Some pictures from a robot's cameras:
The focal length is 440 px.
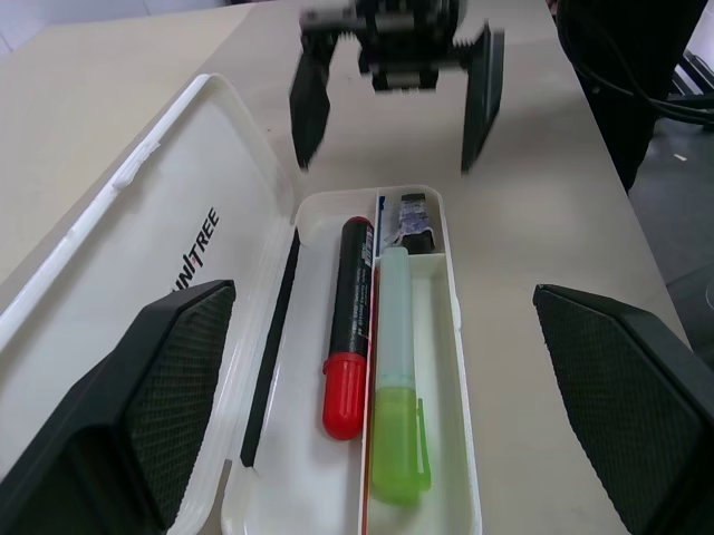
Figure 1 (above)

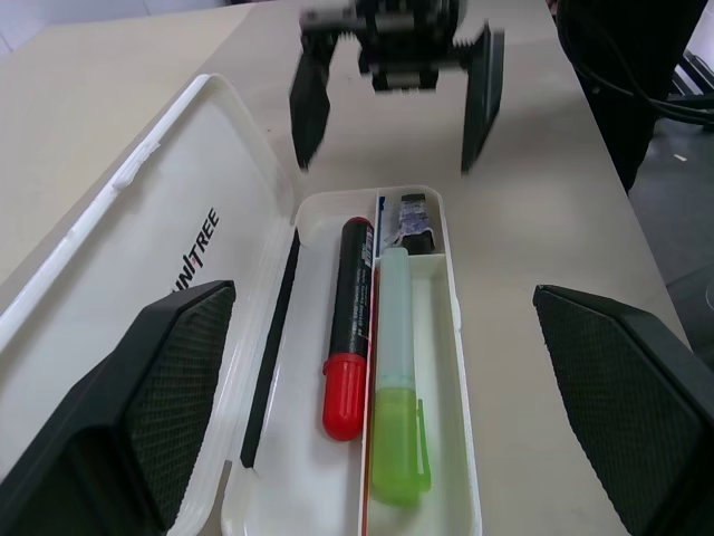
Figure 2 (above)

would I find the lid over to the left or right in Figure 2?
Left.
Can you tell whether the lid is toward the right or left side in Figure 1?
Left.
